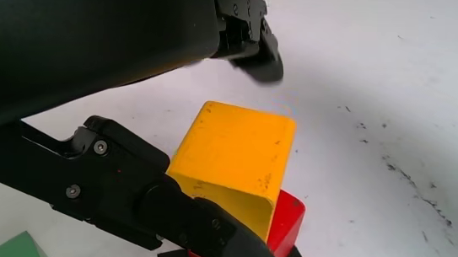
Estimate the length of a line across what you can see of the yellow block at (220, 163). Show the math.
Real size ~ 4.3 cm
Edge pixels: (177, 152), (281, 180)
Size in pixels = sqrt((281 - 177)**2 + (180 - 152)**2) = 108 px
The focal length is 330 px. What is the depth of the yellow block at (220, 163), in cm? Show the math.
Distance = focal length * real size / size in pixels = 330 * 4.3 / 108 = 13.1 cm
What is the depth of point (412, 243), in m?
0.20
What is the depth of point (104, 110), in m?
0.28
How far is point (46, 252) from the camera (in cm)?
20.6
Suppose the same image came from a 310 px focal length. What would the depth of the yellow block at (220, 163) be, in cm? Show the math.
Distance = focal length * real size / size in pixels = 310 * 4.3 / 108 = 12.3 cm
